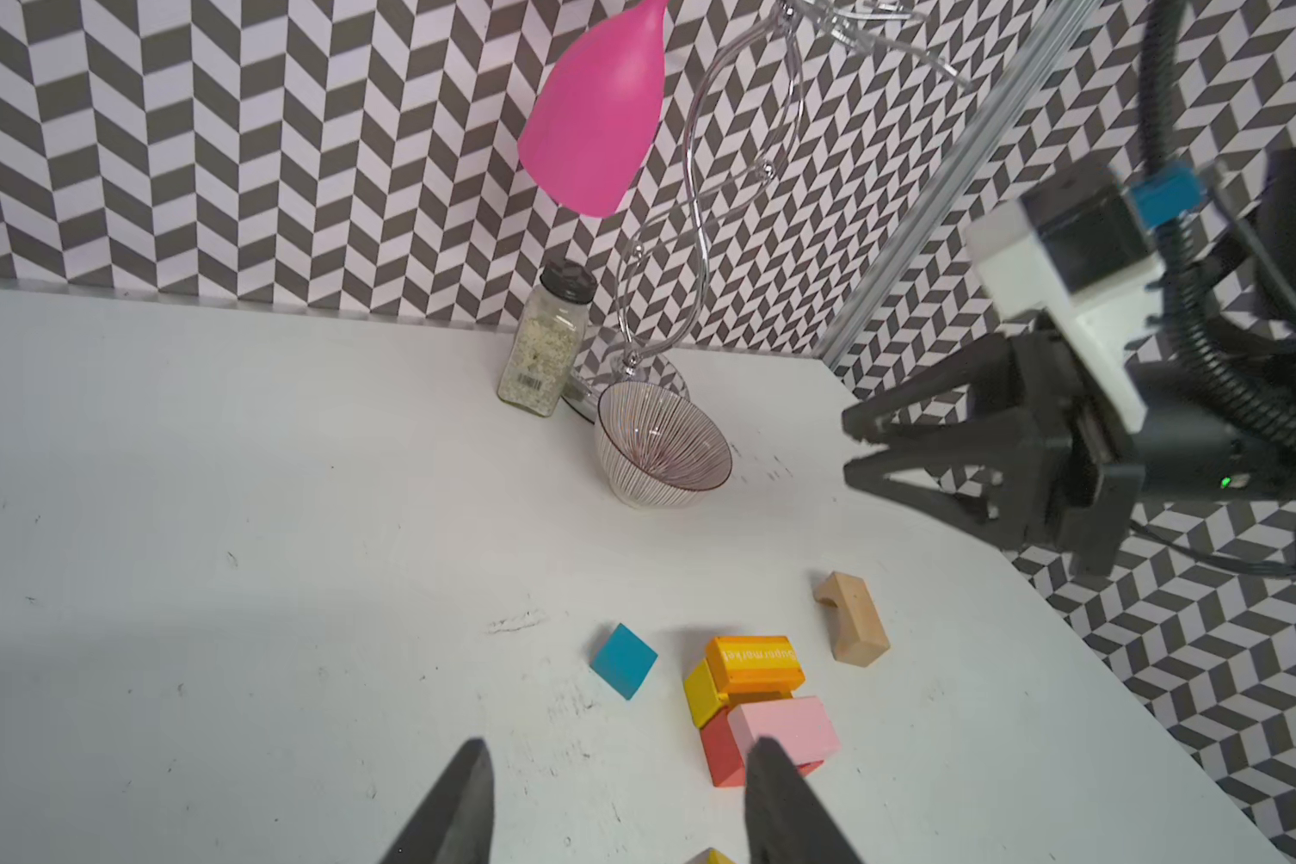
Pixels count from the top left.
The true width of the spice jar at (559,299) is 49 mm.
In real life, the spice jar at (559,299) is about 119 mm long.
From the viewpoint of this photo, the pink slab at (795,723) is 326 mm away.
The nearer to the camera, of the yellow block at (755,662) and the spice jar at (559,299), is the yellow block.
